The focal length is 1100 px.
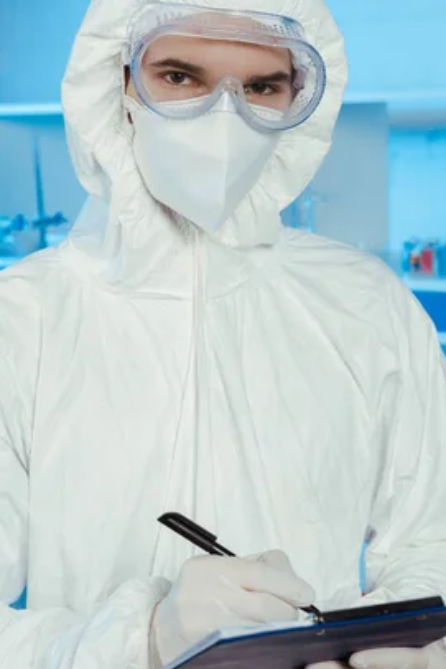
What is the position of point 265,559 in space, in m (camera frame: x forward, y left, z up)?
(0.97, -0.04, -0.20)

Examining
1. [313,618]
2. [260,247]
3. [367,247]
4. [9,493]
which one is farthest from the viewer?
[367,247]

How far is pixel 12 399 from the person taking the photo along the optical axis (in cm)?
106

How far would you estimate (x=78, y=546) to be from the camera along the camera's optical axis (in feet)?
3.50

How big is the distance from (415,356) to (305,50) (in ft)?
1.16

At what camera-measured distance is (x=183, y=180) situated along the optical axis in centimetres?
113

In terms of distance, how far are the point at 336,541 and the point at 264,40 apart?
516 mm

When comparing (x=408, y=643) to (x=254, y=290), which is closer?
(x=408, y=643)

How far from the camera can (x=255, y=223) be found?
1.22m

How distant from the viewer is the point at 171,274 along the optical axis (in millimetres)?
1159

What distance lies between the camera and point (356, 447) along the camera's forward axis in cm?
116

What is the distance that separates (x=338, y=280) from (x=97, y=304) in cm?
28

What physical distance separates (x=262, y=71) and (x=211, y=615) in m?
0.56

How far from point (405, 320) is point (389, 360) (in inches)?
2.3

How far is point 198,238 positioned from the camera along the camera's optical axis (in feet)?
3.90

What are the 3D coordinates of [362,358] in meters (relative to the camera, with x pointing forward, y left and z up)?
(1.19, -0.15, -0.03)

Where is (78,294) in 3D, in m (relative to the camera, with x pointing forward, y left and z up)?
(1.14, 0.15, 0.04)

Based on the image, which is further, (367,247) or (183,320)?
(367,247)

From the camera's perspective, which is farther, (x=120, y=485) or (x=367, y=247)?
(x=367, y=247)

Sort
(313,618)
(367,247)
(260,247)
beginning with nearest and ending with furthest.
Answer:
(313,618), (260,247), (367,247)

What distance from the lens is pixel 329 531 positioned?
44.6 inches

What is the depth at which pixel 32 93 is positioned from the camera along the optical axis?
3360mm

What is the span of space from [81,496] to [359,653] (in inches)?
12.0
